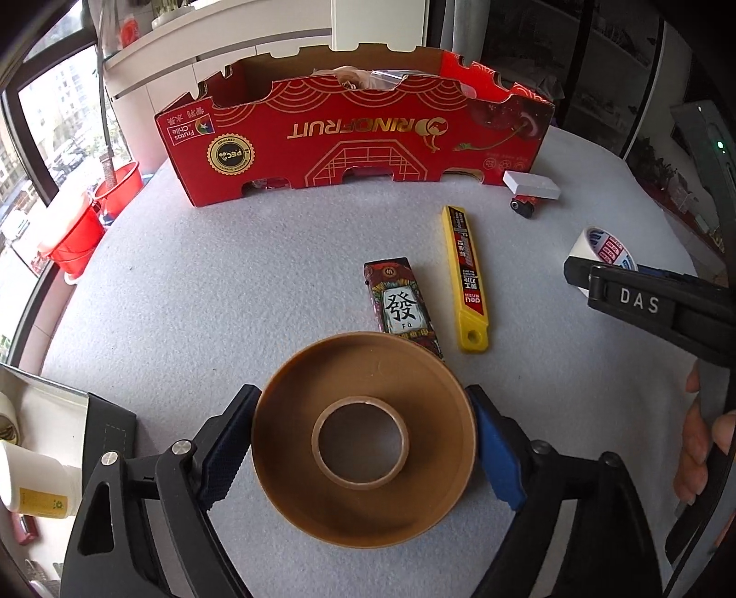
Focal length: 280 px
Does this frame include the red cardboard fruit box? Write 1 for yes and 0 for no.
1
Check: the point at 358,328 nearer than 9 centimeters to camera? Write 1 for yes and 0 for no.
0
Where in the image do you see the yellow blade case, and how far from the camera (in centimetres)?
464,276, 14 centimeters
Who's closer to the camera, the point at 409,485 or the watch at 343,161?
no watch visible
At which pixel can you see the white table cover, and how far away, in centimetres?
229,285, 15 centimeters
